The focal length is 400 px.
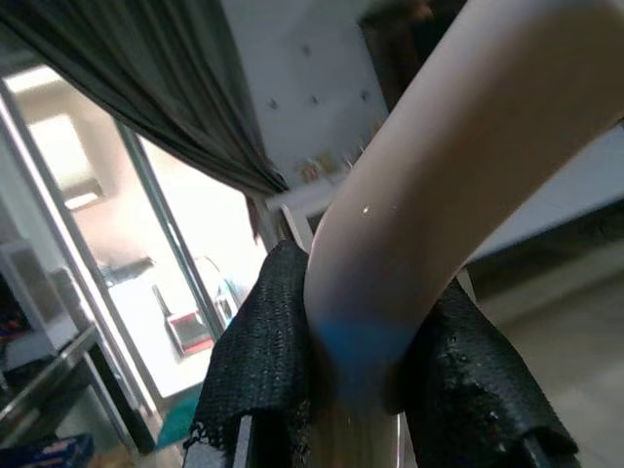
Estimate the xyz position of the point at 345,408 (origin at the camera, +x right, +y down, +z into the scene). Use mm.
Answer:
(6, 31, 69)

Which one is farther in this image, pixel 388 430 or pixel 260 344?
pixel 388 430

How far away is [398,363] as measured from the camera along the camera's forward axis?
0.07 meters

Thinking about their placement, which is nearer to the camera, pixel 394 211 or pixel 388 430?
pixel 394 211

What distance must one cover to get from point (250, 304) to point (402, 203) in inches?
1.15

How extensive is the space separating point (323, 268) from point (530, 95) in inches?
1.64

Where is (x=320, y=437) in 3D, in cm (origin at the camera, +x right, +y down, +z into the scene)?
(0.1, 3.6, 6.9)

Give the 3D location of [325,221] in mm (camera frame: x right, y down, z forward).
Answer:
(2, -1, 63)

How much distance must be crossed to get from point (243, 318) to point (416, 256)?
28 mm

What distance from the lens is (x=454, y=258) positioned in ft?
0.20

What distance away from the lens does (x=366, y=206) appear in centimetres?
5.7

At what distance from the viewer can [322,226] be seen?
0.214ft

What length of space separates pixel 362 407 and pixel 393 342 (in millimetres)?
14

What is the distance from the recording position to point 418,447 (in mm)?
64

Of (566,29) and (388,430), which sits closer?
(566,29)

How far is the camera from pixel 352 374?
0.07 m

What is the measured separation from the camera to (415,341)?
0.06 meters

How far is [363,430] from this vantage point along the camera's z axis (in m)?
0.07

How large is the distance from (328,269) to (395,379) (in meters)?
0.02

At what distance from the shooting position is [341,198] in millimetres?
61
